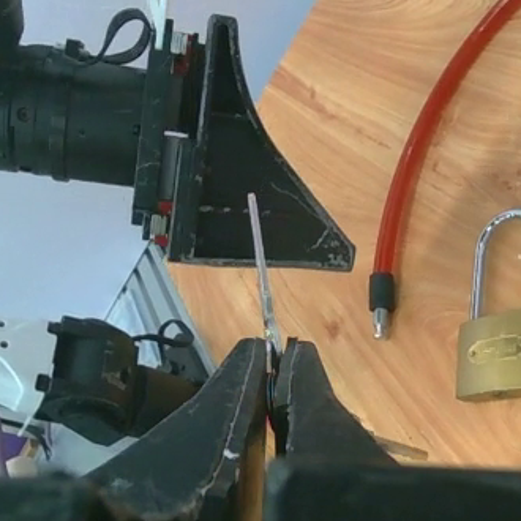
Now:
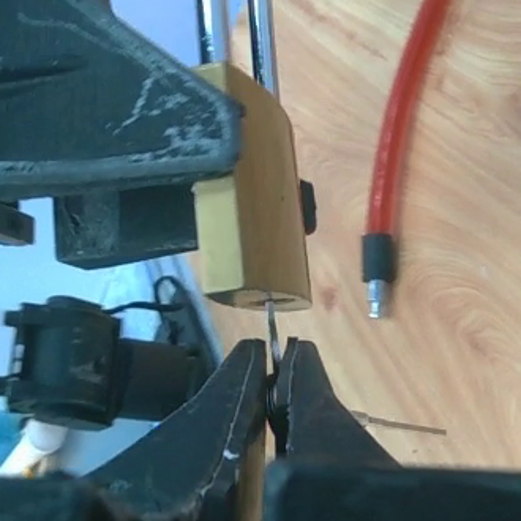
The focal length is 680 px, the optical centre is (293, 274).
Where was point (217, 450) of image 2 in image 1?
on the gripper
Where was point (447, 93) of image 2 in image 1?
[441, 173]
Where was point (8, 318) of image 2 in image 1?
[51, 327]
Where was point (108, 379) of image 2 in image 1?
[130, 390]
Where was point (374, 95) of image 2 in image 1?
[379, 174]
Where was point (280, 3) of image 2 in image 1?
[291, 103]
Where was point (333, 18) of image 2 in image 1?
[343, 117]
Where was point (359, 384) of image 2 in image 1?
[361, 395]
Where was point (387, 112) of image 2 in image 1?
[392, 185]
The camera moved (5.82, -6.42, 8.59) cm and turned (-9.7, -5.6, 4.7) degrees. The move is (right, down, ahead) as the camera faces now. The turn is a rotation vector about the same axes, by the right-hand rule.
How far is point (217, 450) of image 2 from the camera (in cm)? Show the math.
Match in image 1: it moves with the camera, so can't triangulate
Depth ≈ 8.5 cm
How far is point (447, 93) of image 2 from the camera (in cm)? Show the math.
Match in image 1: (441, 173)
Lens distortion: small
Corrected for the turn = (441, 173) rotated by (9.7, 5.6, -4.7) degrees = (506, 31)
Parallax in y = 31 - 93 = -62 px
Pixels from centre = 31 - 274 = -243 px
Depth = (focal length · move down - pixels from centre · move ahead) / parallax = (680 · (-6.42) - (-243) · 8.59) / (-62) = (-4365.6 - (-2087.37)) / (-62) = -2278.23 / (-62) = 36.7 cm
